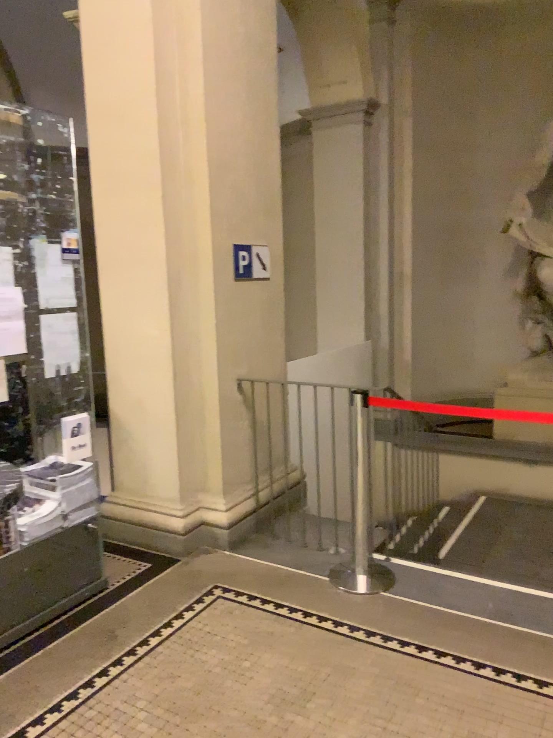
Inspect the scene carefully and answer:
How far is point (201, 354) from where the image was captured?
356cm

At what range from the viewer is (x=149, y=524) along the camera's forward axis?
12.3 ft

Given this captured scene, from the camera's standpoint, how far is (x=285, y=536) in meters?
3.79

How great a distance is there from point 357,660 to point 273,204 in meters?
2.81

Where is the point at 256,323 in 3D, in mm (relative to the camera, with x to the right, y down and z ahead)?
(-124, -249, 4008)

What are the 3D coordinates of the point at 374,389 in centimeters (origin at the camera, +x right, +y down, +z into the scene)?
(55, 16, 337)

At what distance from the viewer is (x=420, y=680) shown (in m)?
2.41

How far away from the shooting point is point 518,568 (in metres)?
4.30

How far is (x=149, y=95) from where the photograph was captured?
3354mm

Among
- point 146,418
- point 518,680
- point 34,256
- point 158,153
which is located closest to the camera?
point 518,680

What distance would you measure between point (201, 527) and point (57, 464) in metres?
1.00

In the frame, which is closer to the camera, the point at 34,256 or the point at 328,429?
the point at 34,256

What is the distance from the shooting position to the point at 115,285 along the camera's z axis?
3658 mm

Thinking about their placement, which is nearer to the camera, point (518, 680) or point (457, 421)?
point (518, 680)

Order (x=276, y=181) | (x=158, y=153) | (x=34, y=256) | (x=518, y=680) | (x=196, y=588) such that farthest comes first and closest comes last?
(x=276, y=181), (x=158, y=153), (x=196, y=588), (x=34, y=256), (x=518, y=680)

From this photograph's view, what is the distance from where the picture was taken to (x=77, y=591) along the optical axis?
3109 millimetres

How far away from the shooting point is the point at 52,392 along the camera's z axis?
307 centimetres

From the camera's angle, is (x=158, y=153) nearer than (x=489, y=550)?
Yes

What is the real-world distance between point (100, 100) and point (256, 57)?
1059mm

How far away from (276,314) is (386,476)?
4.40ft

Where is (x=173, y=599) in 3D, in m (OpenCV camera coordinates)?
(-0.51, 1.20, 3.06)

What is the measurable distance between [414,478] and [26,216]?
109 inches

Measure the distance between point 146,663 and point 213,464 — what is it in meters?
1.32
